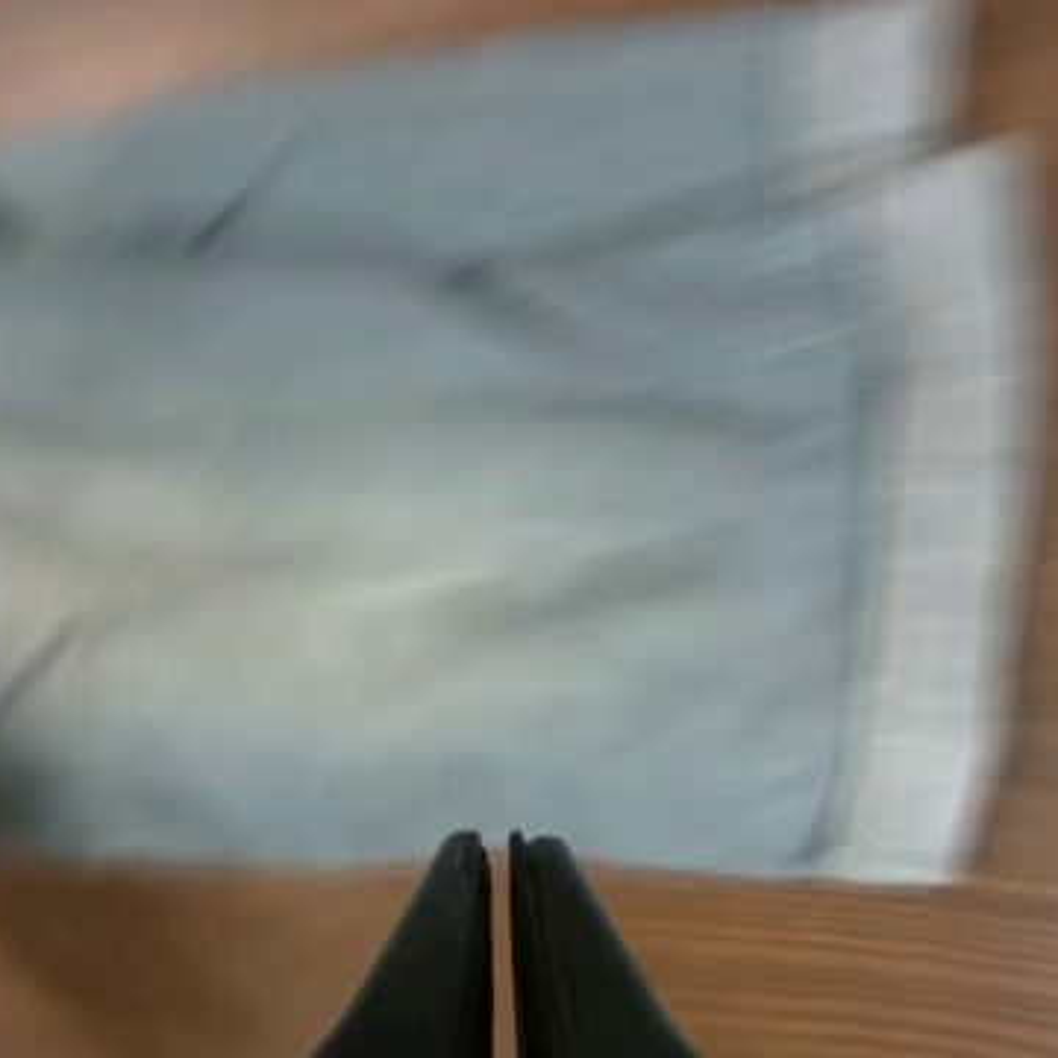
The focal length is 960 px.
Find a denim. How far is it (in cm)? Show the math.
Pixel: (351, 530)
Opposite edges: (315, 74), (315, 865)
Span in the image = 865 - 74 = 791 px
Real span ~ 26.0 cm
Distance = focal length * real span / span in the image = 960 * 26.0 / 791 = 31.6 cm
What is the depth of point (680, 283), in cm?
25.8
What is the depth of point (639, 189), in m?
0.256
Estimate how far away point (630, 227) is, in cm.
25.9
